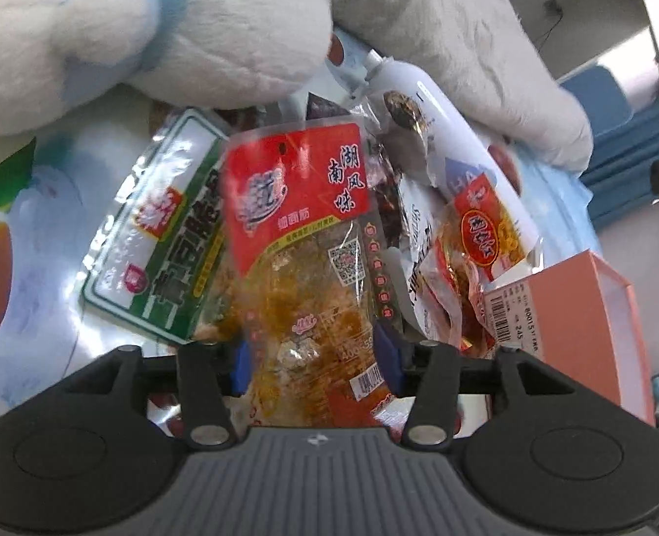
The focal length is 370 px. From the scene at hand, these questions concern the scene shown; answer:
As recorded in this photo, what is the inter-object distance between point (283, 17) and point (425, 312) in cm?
18.1

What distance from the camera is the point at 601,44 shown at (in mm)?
1209

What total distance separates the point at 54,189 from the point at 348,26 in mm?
310

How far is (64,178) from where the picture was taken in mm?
130

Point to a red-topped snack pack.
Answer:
[306, 246]

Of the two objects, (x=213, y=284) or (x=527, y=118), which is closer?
(x=213, y=284)

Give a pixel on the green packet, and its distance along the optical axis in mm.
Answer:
[163,232], 142 mm

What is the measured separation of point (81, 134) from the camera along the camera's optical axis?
139 millimetres

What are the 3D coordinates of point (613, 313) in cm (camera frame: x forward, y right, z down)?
(43.0, 42.8, 7.8)

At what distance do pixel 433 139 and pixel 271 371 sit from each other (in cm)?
22.3

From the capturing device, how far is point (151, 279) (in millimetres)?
139

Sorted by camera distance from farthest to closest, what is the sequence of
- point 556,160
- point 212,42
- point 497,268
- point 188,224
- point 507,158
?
point 556,160 > point 507,158 > point 497,268 > point 188,224 > point 212,42

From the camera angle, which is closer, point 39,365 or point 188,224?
point 39,365

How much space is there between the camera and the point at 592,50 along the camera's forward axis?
125.9 cm

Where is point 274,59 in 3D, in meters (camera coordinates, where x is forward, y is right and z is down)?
(0.141, -0.024, -0.090)

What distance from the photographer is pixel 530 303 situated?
0.257 m

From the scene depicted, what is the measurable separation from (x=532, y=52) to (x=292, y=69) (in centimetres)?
68.3

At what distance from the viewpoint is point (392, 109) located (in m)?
0.233

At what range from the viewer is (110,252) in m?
0.130
